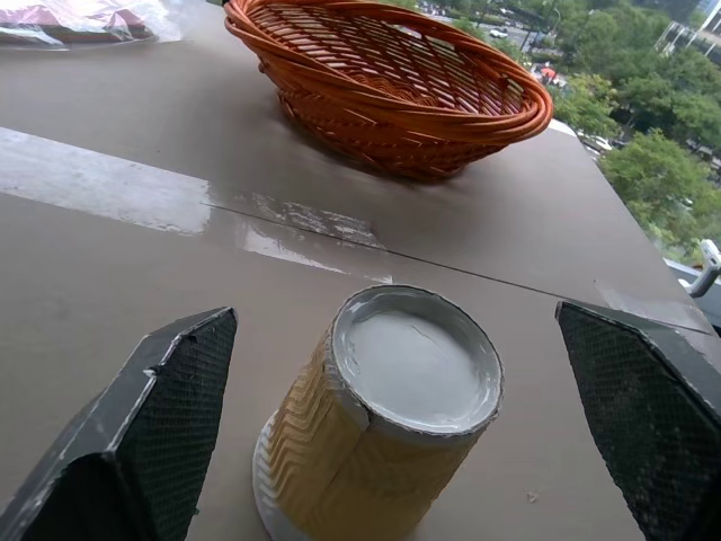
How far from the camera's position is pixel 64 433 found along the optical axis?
0.060 meters

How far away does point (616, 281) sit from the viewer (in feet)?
1.013

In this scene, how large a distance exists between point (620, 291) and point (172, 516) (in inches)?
12.29

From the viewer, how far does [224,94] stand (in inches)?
14.03

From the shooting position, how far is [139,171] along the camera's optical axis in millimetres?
256

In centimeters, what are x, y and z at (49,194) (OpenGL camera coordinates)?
(-15.7, 3.9, -22.5)

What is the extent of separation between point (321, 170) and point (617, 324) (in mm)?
252

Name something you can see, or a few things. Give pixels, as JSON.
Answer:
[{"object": "empty wicker basket", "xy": [383, 85]}]

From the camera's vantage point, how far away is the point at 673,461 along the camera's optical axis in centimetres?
6.6

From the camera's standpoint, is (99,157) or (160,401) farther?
(99,157)

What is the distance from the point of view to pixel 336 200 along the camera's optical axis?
0.287m

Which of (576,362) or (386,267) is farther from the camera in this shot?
(386,267)

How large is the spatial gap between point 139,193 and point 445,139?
0.195 metres

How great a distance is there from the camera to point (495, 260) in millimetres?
285

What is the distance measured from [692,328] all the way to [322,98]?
29.1 cm

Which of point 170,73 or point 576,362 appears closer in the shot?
point 576,362

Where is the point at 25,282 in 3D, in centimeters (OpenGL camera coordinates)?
(-13.8, -0.5, -18.3)

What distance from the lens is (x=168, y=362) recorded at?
0.231 feet
